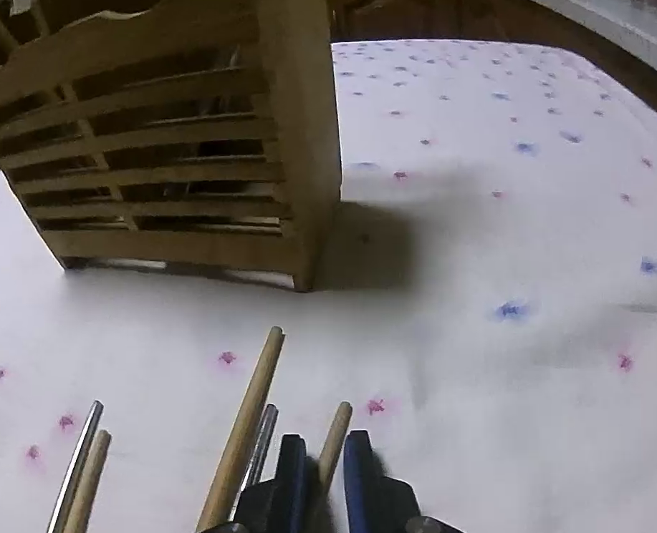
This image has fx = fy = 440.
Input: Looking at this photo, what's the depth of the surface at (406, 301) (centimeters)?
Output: 16.0 cm or so.
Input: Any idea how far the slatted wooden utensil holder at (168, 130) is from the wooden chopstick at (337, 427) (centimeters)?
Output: roughly 10.8 cm
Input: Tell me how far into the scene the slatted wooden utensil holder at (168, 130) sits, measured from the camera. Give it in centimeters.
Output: The depth is 13.3 cm.
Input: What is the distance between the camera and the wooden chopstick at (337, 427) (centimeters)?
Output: 12.7 cm or so.
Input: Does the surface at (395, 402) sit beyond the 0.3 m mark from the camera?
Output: No
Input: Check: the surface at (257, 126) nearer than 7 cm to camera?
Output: No
